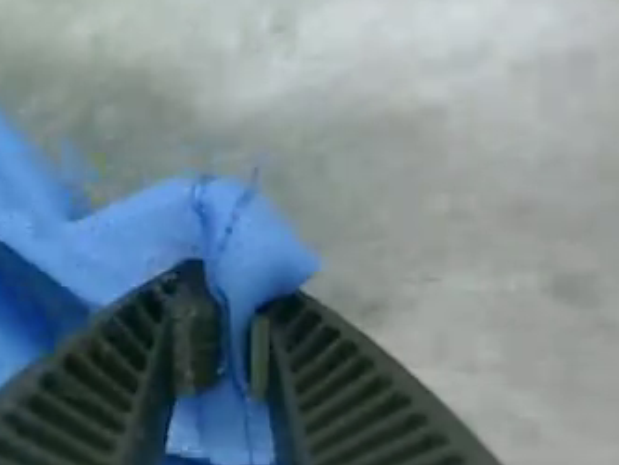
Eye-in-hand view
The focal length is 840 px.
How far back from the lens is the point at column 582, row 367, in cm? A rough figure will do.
19 cm
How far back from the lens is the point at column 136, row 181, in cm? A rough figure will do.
16 cm
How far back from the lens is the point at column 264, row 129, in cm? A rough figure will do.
16 cm
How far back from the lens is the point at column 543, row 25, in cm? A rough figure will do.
17 cm
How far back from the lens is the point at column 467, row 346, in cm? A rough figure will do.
19 cm
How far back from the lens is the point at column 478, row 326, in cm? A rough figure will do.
18 cm
